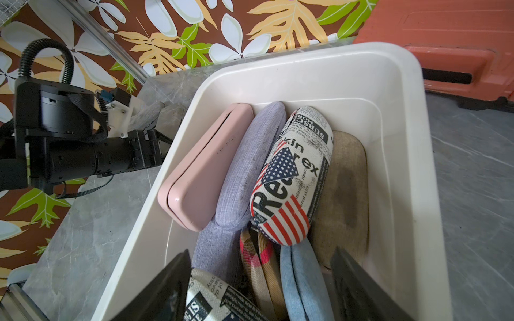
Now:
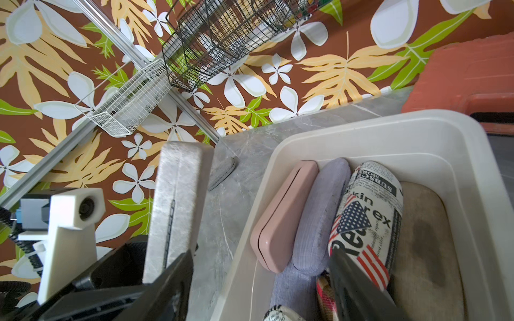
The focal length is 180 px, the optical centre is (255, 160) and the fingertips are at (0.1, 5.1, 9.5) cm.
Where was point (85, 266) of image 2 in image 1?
out of view
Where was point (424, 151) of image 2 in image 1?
[359, 96]
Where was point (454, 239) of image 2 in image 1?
[369, 186]
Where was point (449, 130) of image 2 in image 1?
[387, 70]
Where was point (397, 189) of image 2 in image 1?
[328, 136]
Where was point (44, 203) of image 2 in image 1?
out of view
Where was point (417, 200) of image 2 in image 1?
[345, 148]
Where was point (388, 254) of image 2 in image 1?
[311, 203]
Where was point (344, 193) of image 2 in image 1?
[276, 140]
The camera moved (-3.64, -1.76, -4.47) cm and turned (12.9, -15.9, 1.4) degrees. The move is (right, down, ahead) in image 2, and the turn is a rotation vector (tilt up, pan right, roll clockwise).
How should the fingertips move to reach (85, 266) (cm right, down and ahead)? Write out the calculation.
Same point in image 1: out of view, so can't triangulate
Estimated depth: about 17.5 cm
Right of the camera: about -16.6 cm
Down from the camera: about 9.6 cm
From the fingertips = (right, down, depth) - fingertips = (-16.6, 9.6, 17.5) - (0.1, 5.1, 9.5) = (-16.7, 4.5, 8.0) cm
Between the fingers? no
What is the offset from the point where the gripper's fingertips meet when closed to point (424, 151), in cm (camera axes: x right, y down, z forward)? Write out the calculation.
Same point in image 1: (359, 96)
Lens distortion: small, but non-square pixels can throw off triangulation
Estimated depth: about 21.3 cm
Right of the camera = (x - centre x) * depth / focal length = (424 - 255) * 21.3 / 180 = 20.0 cm
Down from the camera = (y - centre y) * depth / focal length = (151 - 160) * 21.3 / 180 = -1.1 cm
From the fingertips = (right, down, depth) - fingertips = (20.0, -1.1, 21.3) - (0.1, 5.1, 9.5) = (19.9, -6.2, 11.8) cm
Between the fingers? no
